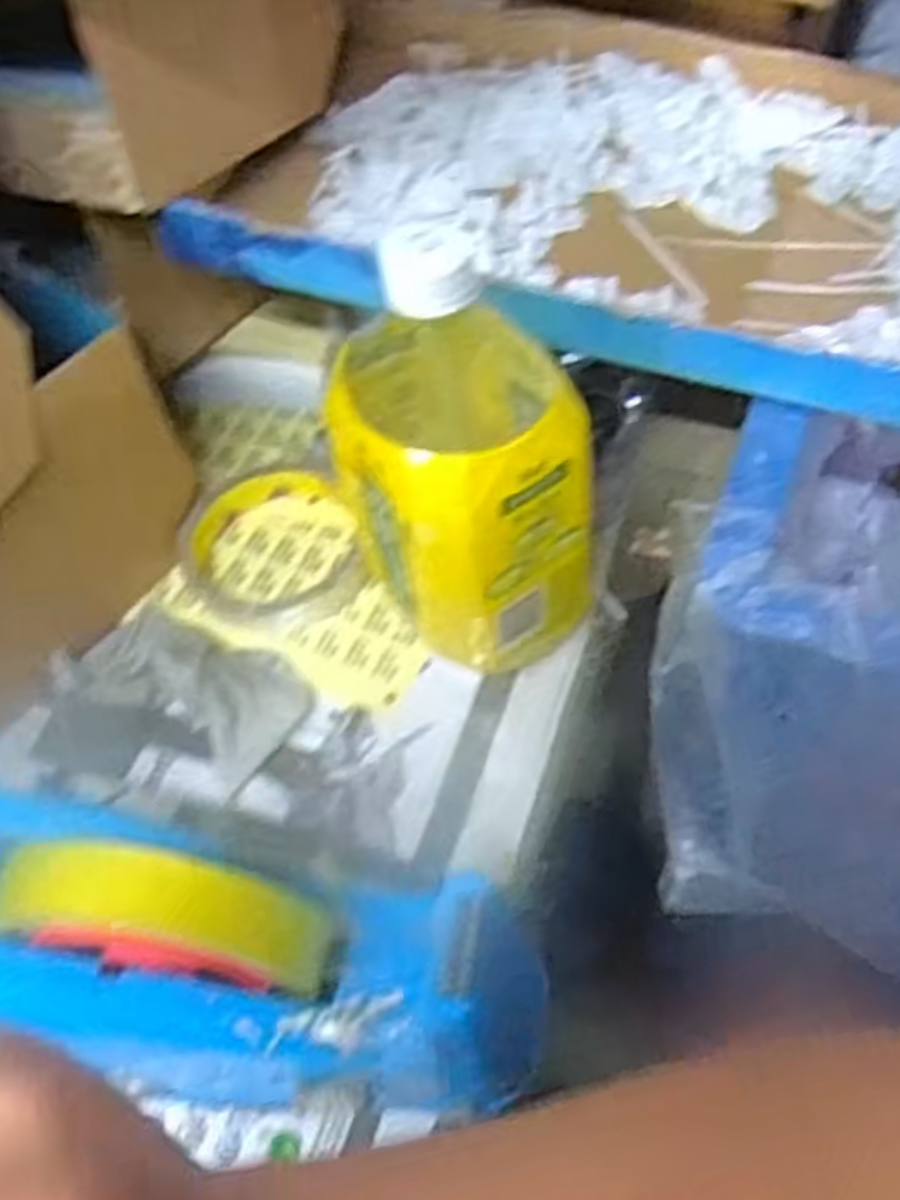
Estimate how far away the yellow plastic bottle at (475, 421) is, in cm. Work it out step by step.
Endpoints: (378, 261), (592, 601)
Physical span ≈ 15.9 cm
Span in the image = √((592 − 378)² + (601 − 261)²) = 402 px
Focal length ≈ 1090 px
Depth = focal length × physical span / span in the image = 1090 × 15.9 / 402 = 43.1 cm
